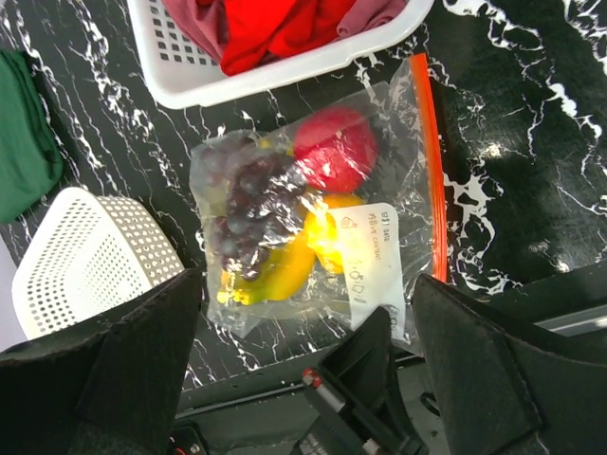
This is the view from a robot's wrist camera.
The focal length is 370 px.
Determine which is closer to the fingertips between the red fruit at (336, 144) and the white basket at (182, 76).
red fruit
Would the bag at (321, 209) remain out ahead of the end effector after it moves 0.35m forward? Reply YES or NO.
NO
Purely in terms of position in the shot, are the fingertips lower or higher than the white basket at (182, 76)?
lower
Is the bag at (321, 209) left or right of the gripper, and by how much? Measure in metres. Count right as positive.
0.014
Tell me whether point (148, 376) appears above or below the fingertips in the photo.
below
